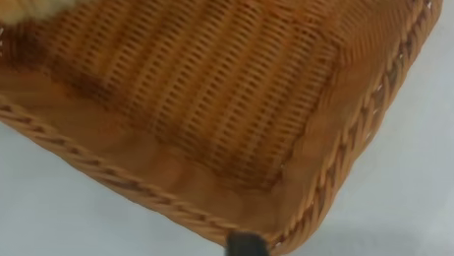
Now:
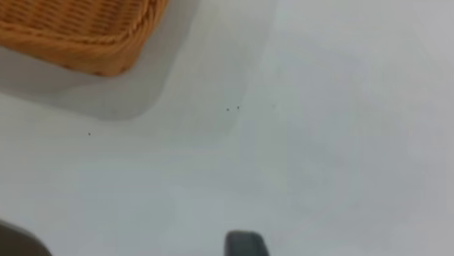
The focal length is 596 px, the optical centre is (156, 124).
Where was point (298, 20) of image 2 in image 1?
out of view
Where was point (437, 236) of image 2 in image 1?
out of view
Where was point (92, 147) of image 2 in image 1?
out of view
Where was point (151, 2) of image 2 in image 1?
[319, 189]
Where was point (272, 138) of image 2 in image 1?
out of view
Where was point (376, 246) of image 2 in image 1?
out of view
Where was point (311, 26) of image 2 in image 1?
out of view
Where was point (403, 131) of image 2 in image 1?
out of view
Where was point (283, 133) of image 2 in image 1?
out of view
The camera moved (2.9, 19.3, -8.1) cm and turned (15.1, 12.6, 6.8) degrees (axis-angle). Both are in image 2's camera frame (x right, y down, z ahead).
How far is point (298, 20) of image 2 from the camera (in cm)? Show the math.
Same point in image 1: out of view, so can't triangulate
Depth ≈ 50.1 cm
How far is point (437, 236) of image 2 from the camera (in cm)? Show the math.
Same point in image 1: out of view, so can't triangulate
Depth ≈ 42.3 cm
